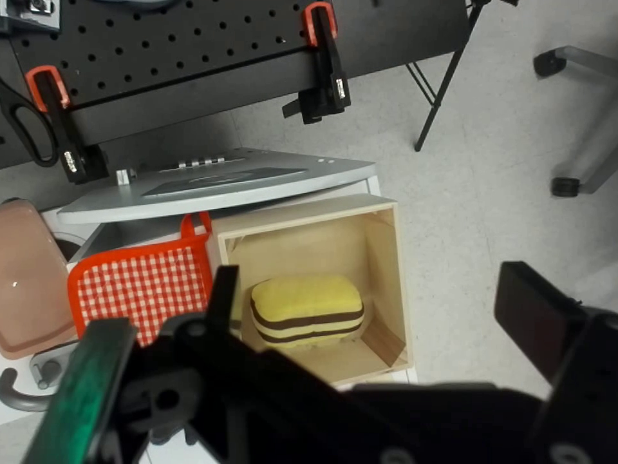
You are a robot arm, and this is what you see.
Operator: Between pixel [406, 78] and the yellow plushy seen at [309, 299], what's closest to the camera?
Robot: yellow plushy seen at [309, 299]
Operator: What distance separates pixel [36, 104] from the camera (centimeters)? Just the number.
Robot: 43.1
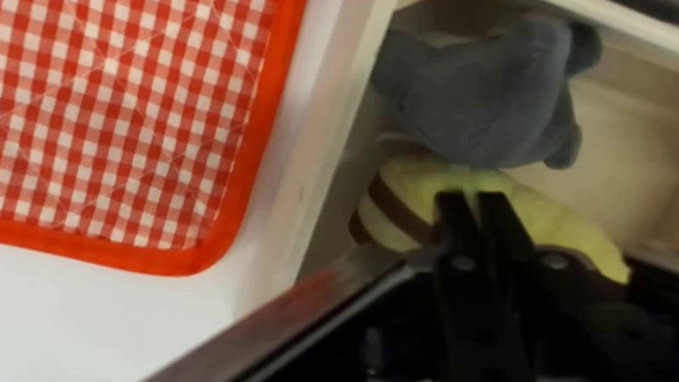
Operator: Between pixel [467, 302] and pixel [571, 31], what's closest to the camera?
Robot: pixel [467, 302]
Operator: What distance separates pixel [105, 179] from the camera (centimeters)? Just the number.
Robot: 19.8
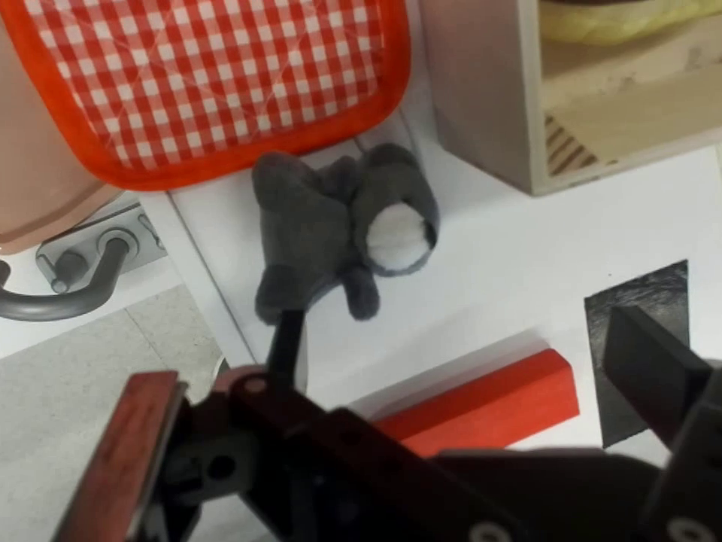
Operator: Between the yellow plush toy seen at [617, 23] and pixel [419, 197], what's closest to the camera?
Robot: yellow plush toy seen at [617, 23]
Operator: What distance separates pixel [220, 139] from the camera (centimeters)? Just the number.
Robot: 16.8
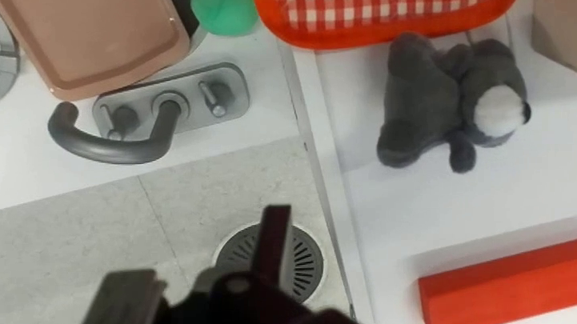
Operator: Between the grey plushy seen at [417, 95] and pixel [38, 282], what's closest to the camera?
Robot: grey plushy seen at [417, 95]
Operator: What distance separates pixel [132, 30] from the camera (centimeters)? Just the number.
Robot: 59.4
